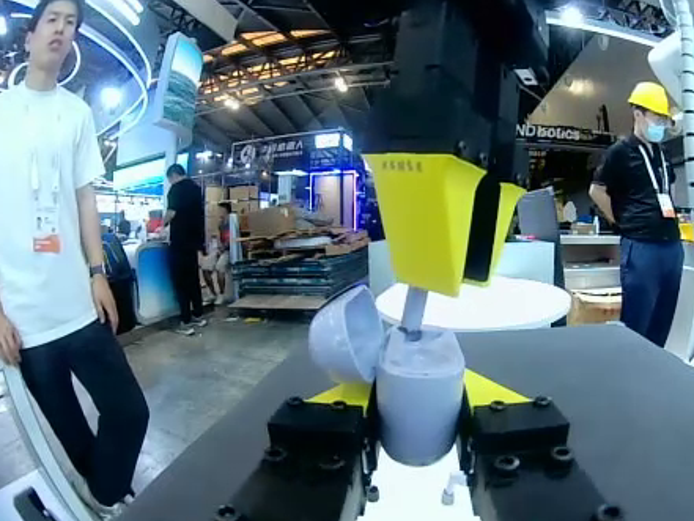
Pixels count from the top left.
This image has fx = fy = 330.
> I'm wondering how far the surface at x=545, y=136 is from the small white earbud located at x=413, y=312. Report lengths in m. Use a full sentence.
The Euclidean distance from the small white earbud located at x=413, y=312 to the surface at x=545, y=136 measures 5.261 metres.
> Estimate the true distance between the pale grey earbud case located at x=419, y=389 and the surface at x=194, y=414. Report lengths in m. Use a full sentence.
Going straight from the pale grey earbud case located at x=419, y=389 to the surface at x=194, y=414 covers 1.737 metres.
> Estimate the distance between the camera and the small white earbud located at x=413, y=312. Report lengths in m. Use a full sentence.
Judging by eye, the small white earbud located at x=413, y=312 is 0.099 metres from the camera.
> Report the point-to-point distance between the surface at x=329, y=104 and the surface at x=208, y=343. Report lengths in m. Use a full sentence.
The vector from the surface at x=329, y=104 to the surface at x=208, y=343 has a length of 4.590 metres.
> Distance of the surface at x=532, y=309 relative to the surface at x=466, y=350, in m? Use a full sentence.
The straight-line distance between the surface at x=466, y=350 and the surface at x=532, y=309 is 0.412 metres.
